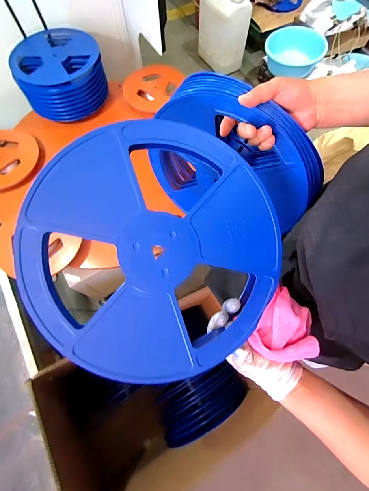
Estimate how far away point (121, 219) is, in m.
0.307
